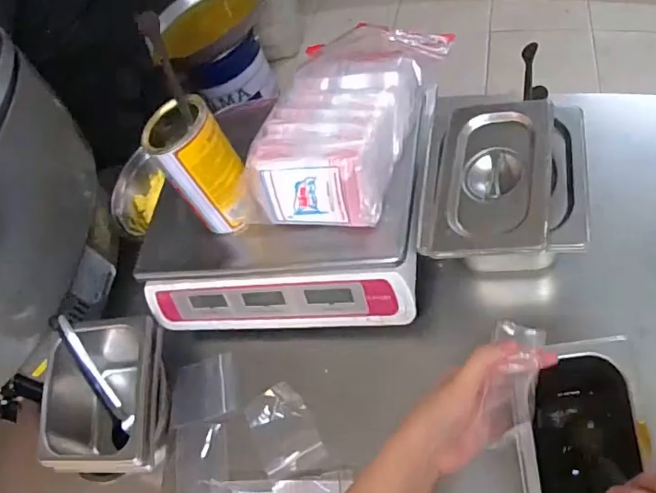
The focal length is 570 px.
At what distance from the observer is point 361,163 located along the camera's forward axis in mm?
516

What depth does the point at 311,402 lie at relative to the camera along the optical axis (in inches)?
23.12

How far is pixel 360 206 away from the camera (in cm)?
52.5

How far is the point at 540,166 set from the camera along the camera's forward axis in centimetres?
51.0

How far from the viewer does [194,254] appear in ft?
2.104

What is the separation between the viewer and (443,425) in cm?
38.6

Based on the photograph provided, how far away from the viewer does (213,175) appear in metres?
0.548

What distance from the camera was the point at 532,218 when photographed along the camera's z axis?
50.1 centimetres

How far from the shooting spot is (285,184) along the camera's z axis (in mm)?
547
